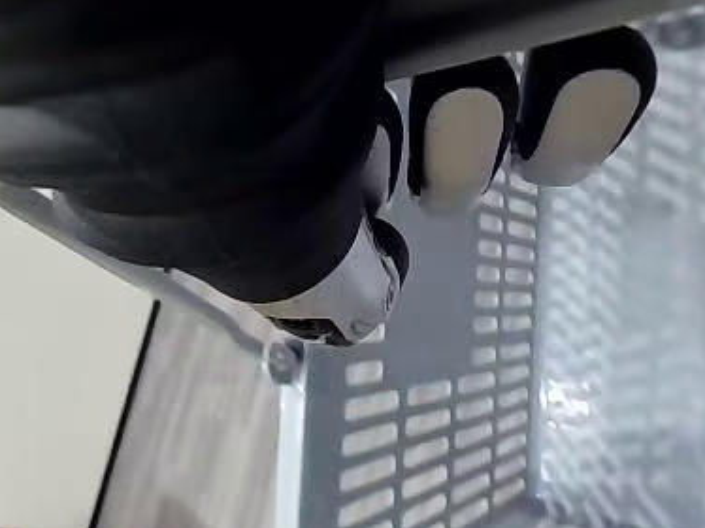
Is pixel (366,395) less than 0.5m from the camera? yes
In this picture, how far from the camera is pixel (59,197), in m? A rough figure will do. 0.07m
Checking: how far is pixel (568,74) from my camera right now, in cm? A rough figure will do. 9cm
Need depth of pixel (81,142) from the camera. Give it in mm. 53mm
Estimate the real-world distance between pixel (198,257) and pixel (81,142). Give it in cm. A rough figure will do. 2cm
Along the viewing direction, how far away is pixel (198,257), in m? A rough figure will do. 0.07m
